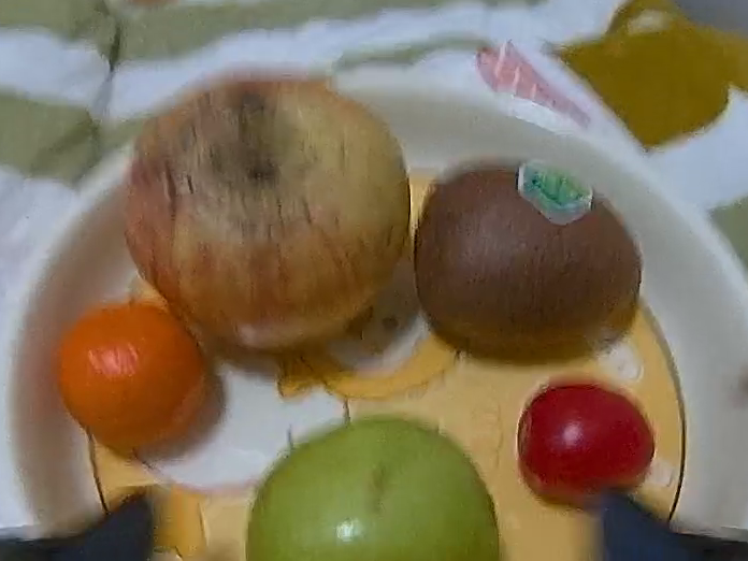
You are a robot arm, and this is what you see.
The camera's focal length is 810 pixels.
Suppose the small mandarin at x=129, y=373 stays put and the green apple at x=374, y=559 is blown away from it. Would the green apple at x=374, y=559 drift to the right in the photo? yes
If the two vertical halves of the frame changed places, would the small mandarin at x=129, y=373 be found to the left of the centre line? no
